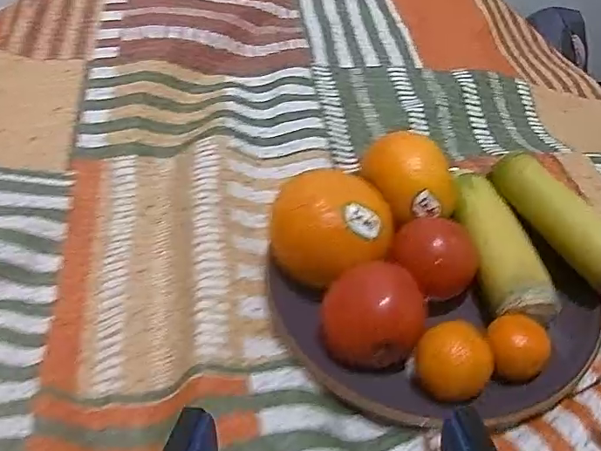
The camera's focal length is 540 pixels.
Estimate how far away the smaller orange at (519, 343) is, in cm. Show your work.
Actual size ≈ 3.4 cm
Endpoints: (511, 313), (529, 380)
Size in pixels = √((529 − 511)² + (380 − 313)²) = 69 px
Depth = focal length × actual size ÷ size in pixels = 540 × 3.4 ÷ 69 = 26.6 cm
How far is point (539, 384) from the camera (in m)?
0.25
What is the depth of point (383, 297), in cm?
24.0
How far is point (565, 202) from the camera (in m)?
0.29
